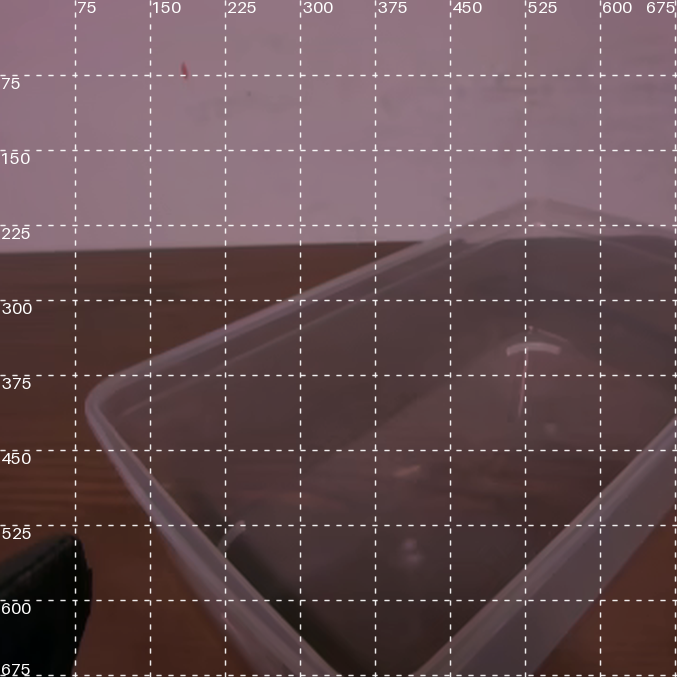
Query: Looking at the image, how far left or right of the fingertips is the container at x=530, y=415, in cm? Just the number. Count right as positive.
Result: +6.8
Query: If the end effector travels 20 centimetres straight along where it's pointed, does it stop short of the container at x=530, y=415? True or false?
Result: true
